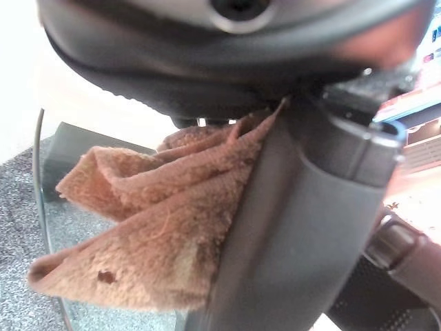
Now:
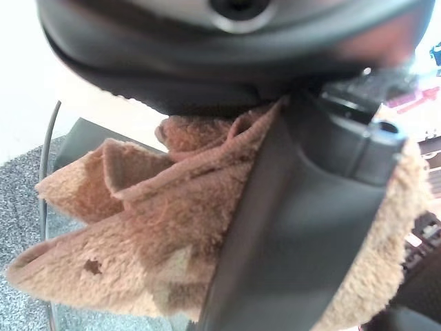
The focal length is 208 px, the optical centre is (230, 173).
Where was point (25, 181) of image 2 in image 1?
[17, 185]
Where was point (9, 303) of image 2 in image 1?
[17, 301]
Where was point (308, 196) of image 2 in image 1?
moved
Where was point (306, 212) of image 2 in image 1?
moved
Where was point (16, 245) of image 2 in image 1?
[16, 247]
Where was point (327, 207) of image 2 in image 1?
moved
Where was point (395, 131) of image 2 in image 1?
on the gripper
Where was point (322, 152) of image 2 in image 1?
on the gripper
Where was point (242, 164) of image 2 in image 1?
moved
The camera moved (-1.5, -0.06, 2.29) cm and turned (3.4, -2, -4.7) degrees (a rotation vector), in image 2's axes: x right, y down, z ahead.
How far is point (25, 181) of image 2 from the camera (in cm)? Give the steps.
Same point in image 1: (17, 185)
Lens distortion: small
Without the rotation = (17, 185) rotated by (-3.4, 2, 4.7) degrees = (30, 180)
Disparity in x = 30 - 25 = 5 px, too small to triangulate
Depth by eye ≈ 42.4 cm
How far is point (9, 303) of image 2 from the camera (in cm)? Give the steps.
Same point in image 1: (17, 301)
Lens distortion: too large to triangulate
Depth by eye ≈ 36.3 cm
